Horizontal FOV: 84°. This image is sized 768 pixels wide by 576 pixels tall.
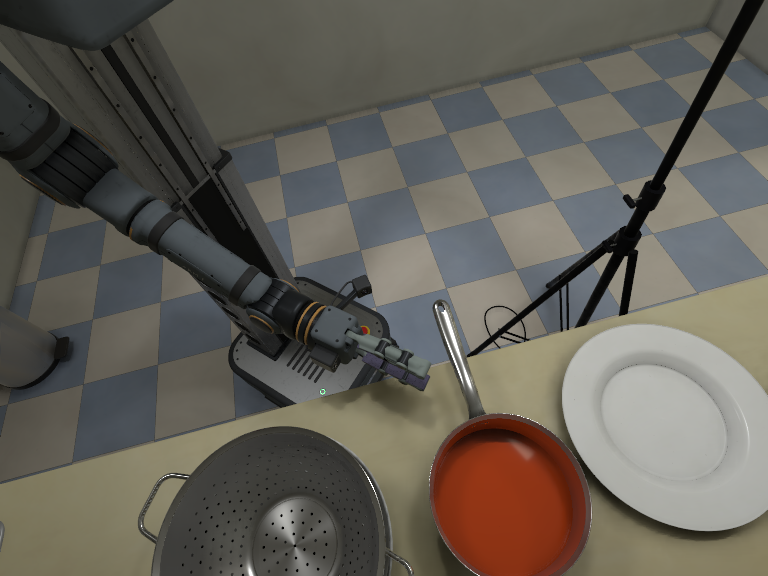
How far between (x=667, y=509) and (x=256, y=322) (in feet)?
1.883

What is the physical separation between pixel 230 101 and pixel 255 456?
212.0 cm

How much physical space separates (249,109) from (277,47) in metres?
0.361

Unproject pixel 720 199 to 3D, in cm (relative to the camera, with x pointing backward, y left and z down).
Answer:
(-184.6, -145.2, -38.2)

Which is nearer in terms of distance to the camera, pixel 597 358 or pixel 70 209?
pixel 597 358

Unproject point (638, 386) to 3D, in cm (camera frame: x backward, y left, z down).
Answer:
(-61.1, -36.3, 14.1)

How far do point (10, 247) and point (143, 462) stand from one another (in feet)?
6.701

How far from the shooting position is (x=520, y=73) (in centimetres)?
243.9

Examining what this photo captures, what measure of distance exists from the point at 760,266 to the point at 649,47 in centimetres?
150.6

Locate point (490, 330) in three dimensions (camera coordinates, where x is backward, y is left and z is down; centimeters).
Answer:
(-164.0, -40.8, 16.3)

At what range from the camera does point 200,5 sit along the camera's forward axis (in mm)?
1811

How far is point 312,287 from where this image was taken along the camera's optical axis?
1.528 m

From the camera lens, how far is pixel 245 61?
2.041 m

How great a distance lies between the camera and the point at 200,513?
19.56 inches

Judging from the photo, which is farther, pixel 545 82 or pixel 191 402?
pixel 545 82

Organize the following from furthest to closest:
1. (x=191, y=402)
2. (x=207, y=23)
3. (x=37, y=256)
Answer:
(x=37, y=256)
(x=207, y=23)
(x=191, y=402)

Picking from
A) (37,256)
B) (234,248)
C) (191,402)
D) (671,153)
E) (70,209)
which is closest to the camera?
(671,153)

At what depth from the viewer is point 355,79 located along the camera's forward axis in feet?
7.375

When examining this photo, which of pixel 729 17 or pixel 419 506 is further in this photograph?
pixel 729 17

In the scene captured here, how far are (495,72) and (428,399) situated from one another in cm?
231.7

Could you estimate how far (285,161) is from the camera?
7.403ft

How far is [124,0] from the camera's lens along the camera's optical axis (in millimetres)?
446

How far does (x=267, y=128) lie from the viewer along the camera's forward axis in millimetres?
2361
